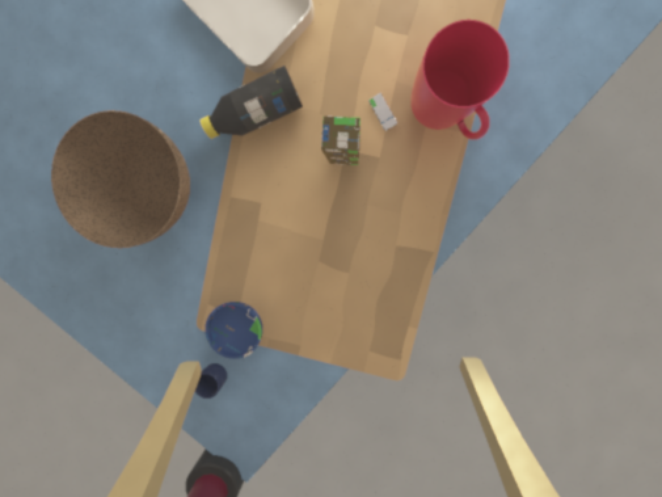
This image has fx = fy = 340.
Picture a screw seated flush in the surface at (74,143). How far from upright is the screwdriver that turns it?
81°
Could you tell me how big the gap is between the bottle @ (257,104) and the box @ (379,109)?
9.6 centimetres
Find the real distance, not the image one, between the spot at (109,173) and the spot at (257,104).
26.4 centimetres
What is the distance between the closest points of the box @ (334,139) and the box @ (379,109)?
3.7 centimetres
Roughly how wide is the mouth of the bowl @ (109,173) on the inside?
17.7 centimetres
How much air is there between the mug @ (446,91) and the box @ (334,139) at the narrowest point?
8.1 centimetres
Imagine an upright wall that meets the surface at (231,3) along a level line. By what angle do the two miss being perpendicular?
0°
